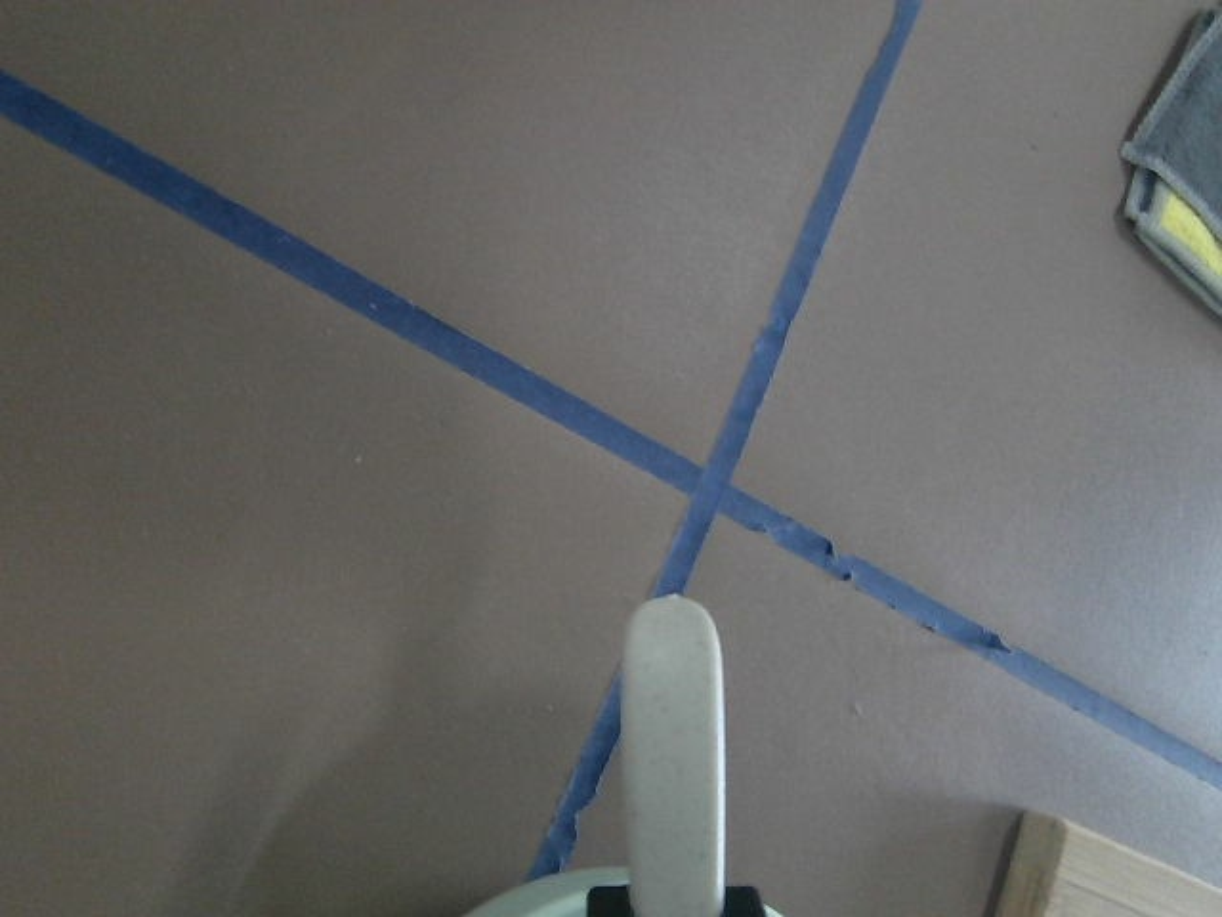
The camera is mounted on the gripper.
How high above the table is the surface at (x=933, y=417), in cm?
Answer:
0.0 cm.
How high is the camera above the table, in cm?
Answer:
24.2 cm.
